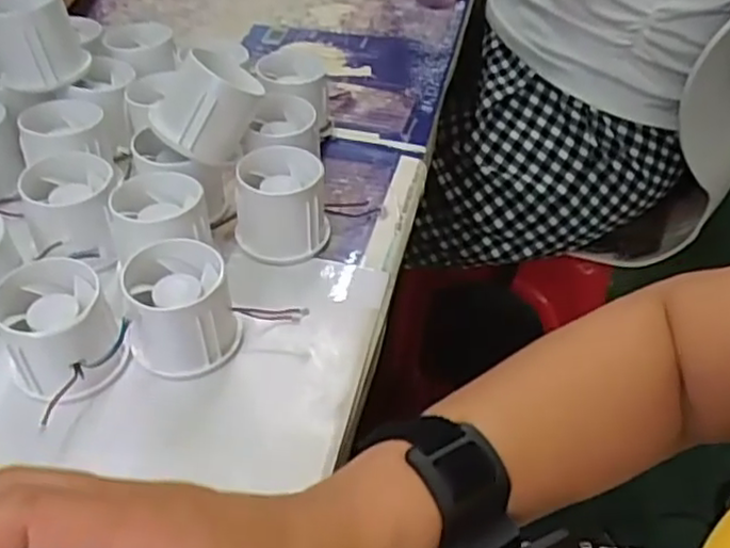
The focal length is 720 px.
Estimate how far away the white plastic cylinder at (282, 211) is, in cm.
43.9
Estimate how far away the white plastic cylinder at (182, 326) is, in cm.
37.4
